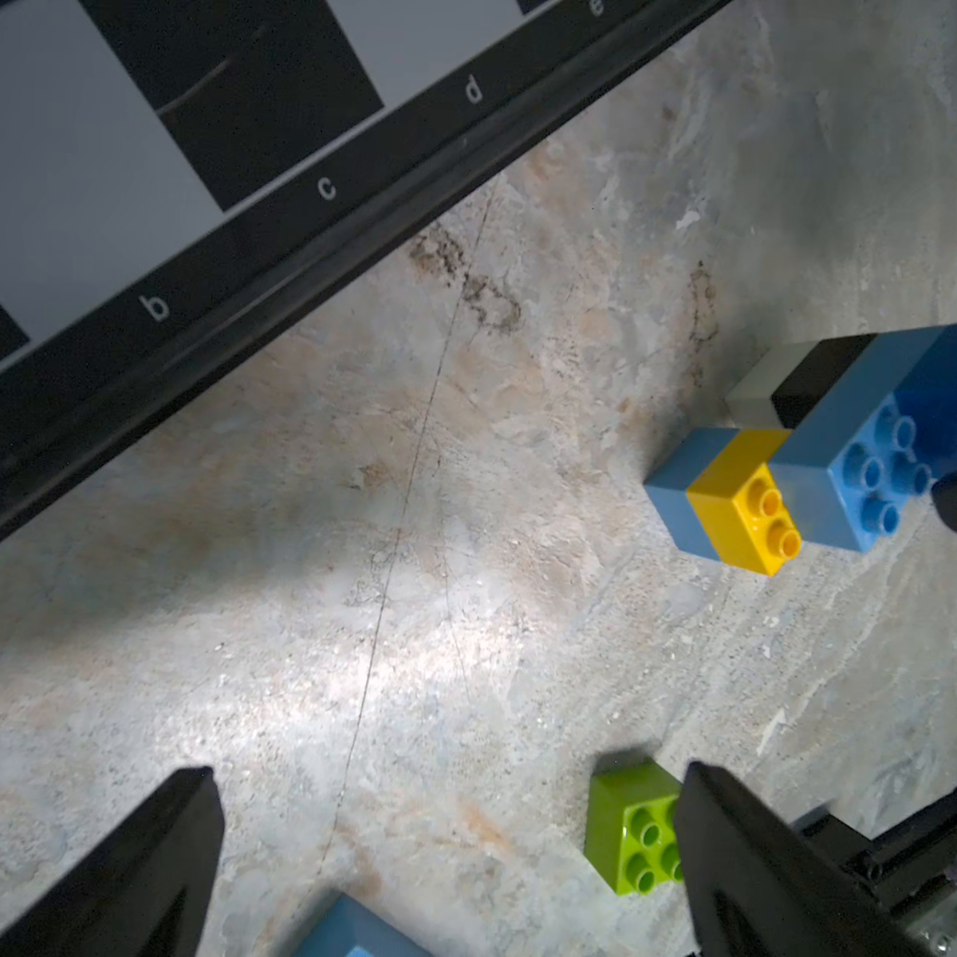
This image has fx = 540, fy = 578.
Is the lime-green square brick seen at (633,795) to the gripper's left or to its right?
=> right
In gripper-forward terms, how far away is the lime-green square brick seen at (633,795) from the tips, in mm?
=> 62 mm
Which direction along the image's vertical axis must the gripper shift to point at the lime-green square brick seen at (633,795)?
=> down
